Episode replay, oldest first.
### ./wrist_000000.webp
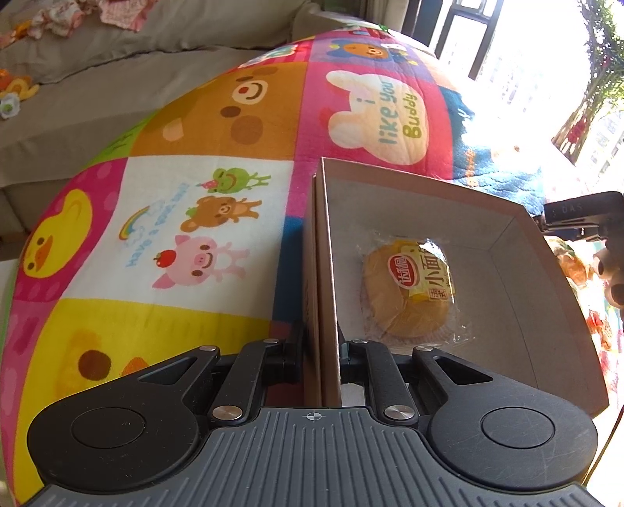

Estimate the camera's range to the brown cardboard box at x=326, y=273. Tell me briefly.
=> 0.123 m or so.
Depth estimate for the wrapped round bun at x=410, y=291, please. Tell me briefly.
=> I'd say 0.162 m.
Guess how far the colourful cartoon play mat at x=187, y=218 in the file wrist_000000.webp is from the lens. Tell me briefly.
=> The depth is 0.237 m.
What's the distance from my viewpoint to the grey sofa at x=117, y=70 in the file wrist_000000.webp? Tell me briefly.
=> 0.676 m.
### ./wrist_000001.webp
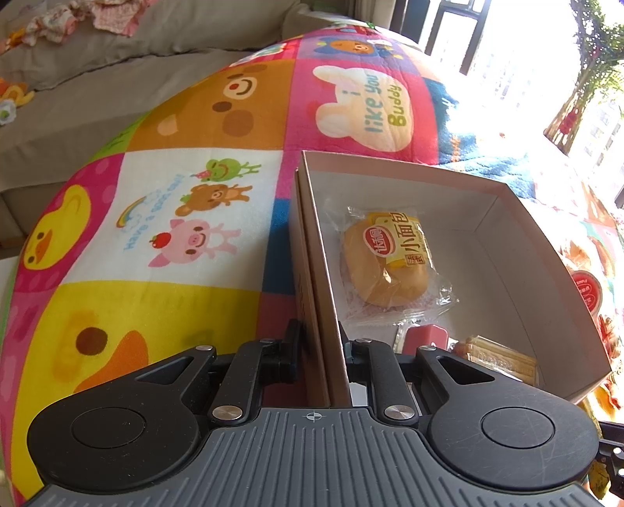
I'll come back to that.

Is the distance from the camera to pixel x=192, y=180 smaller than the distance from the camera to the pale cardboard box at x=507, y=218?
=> no
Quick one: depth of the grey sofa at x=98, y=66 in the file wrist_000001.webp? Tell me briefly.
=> That's 0.755 m.
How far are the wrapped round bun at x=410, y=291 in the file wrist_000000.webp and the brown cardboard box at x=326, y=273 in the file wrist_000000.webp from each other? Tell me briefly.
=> 0.064 m or so.
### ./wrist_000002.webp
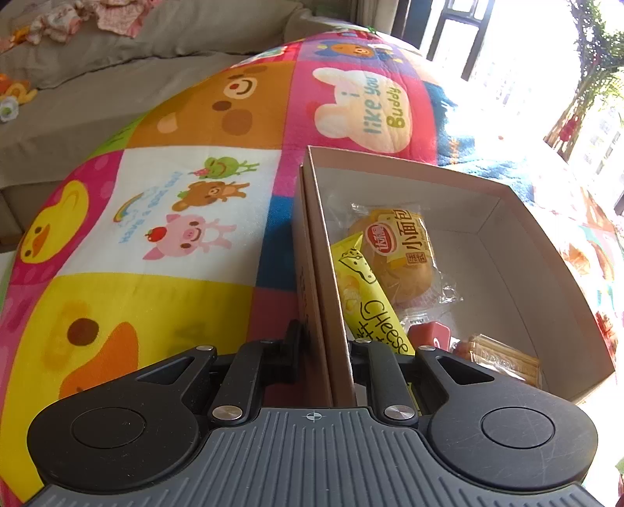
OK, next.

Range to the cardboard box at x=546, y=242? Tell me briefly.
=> Approximately 0.174 m.
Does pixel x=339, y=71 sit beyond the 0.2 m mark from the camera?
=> yes
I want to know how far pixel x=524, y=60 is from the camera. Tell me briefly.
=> Approximately 1.617 m.
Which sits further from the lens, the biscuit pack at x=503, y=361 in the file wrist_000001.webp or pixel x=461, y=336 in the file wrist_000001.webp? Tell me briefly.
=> That would be pixel x=461, y=336 in the file wrist_000001.webp.
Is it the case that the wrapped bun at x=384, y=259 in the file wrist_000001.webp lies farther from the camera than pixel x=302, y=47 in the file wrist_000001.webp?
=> no
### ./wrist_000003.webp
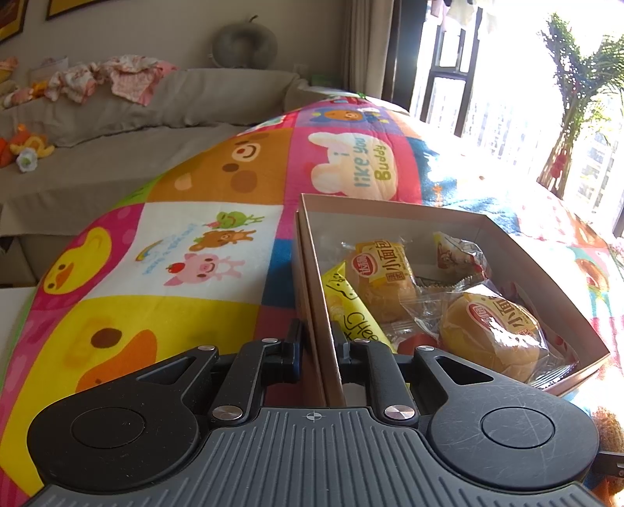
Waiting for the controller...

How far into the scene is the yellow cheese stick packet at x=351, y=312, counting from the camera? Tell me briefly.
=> The depth is 0.173 m.
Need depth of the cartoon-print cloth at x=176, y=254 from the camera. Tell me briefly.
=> Roughly 0.277 m.
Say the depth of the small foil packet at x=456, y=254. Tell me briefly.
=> 0.216 m or so.
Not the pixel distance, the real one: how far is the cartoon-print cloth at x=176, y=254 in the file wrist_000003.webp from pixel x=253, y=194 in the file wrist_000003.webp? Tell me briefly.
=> It comes to 0.144 m.
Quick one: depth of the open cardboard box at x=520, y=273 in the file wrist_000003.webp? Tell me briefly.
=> Depth: 0.199 m.
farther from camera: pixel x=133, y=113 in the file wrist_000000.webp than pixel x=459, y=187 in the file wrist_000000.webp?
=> yes
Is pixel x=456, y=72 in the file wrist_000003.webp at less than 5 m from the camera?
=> yes
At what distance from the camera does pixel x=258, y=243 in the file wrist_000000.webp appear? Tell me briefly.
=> It's about 0.218 m away.
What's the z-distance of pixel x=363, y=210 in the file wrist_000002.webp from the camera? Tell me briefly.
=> That's 0.214 m.
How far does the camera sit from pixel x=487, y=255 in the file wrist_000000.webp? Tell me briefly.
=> 0.240 m, roughly.
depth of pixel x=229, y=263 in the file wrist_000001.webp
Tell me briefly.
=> Looks like 0.199 m.
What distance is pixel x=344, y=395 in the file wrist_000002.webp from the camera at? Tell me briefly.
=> 0.085 m.
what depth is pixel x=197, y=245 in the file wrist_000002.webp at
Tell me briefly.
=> Close to 0.201 m.
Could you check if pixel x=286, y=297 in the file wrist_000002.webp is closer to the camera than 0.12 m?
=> no
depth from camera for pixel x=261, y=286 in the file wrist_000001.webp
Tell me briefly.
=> I'd say 0.190 m.
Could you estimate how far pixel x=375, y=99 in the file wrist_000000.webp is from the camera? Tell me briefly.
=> I'd say 0.324 m.
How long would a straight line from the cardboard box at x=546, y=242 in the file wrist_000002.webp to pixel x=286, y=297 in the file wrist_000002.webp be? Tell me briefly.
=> It comes to 0.202 m.
